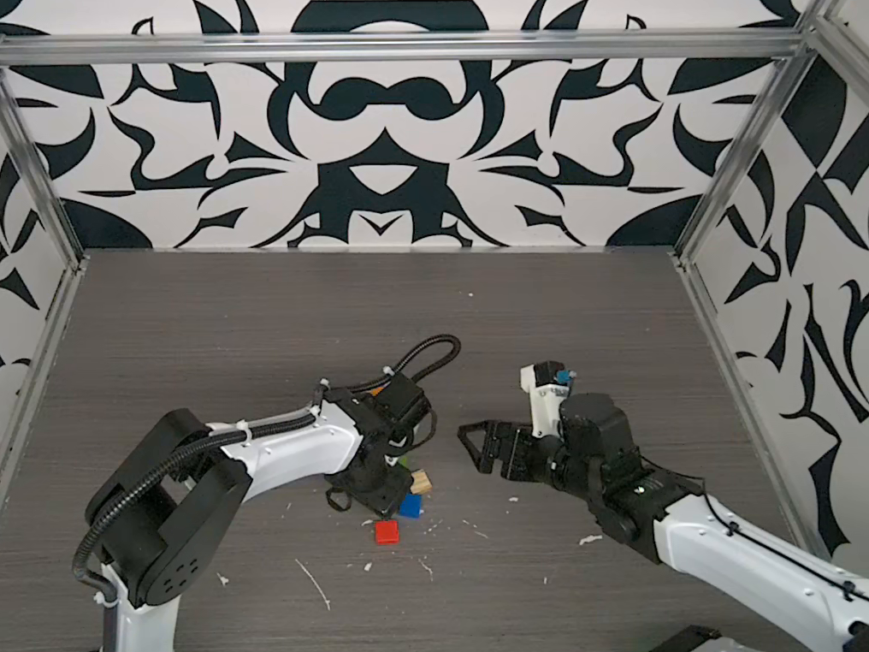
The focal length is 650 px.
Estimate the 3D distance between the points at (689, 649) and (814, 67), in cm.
83.7
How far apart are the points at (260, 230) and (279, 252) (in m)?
0.060
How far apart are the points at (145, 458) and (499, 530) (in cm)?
56.1
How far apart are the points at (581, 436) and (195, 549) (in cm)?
40.0
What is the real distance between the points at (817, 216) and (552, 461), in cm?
57.9
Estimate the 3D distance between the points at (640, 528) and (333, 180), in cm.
77.1
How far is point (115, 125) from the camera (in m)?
1.073
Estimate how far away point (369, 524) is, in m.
0.899
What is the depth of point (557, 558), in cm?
87.2
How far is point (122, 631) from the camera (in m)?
0.560
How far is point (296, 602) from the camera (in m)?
0.837
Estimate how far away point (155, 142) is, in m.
1.102
